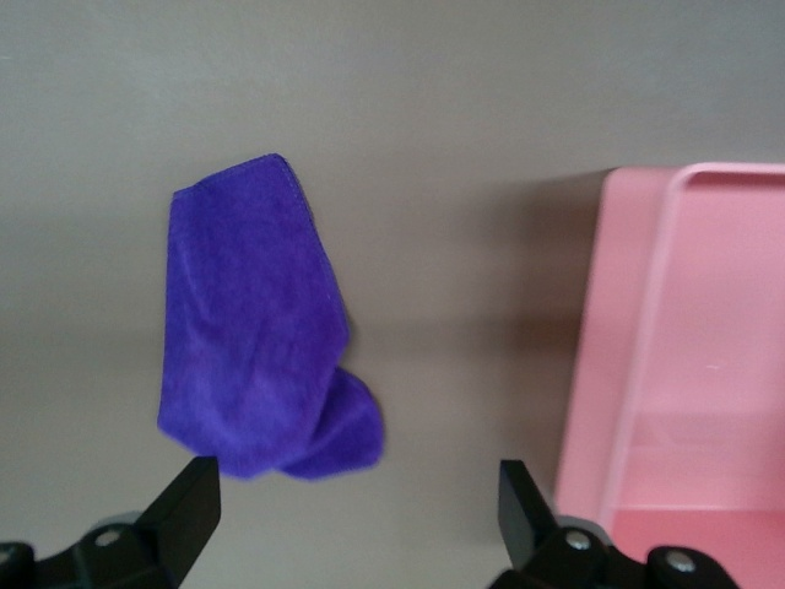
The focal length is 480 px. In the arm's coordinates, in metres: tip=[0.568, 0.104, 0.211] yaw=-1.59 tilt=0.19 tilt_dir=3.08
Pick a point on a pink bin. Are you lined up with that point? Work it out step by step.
Pink bin: pixel (675, 450)
Going straight down, the gripper lands at: (380, 292)
Offset right in the picture ≈ 0.251 m
Offset up in the picture ≈ -0.145 m
Picture right, in the arm's axes = (cos(yaw), sin(yaw)) = (cos(-1.59), sin(-1.59)) = (-0.019, -1.000)
Picture up, in the arm's axes = (-sin(yaw), cos(yaw)) = (1.000, -0.019)
Move = offset right * picture right + offset up * picture up = 0.251 * (-0.019, -1.000) + (-0.145) * (1.000, -0.019) = (-0.150, -0.248) m
New position = tip + move = (0.568, 0.104) + (-0.150, -0.248) = (0.418, -0.144) m
Length of the move = sqrt((-0.150)^2 + (-0.248)^2) = 0.290 m
Lined up (within 0.02 m)? 0.290 >= 0.02, so no
